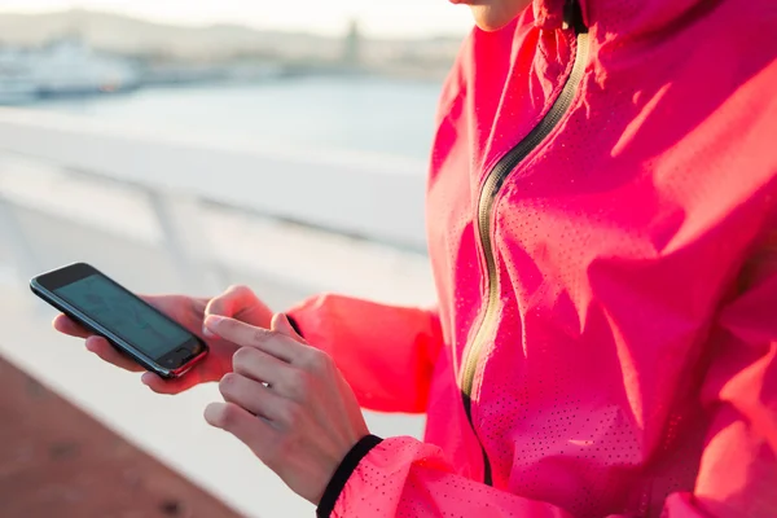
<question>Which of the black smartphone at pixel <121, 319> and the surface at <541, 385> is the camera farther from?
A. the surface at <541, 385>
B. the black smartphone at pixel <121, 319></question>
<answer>B</answer>
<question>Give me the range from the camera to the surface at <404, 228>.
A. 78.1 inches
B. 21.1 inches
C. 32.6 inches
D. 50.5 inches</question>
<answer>C</answer>
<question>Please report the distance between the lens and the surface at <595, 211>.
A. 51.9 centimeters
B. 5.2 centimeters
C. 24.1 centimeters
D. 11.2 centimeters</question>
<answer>A</answer>
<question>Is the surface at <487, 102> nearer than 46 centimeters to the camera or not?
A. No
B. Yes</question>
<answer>A</answer>
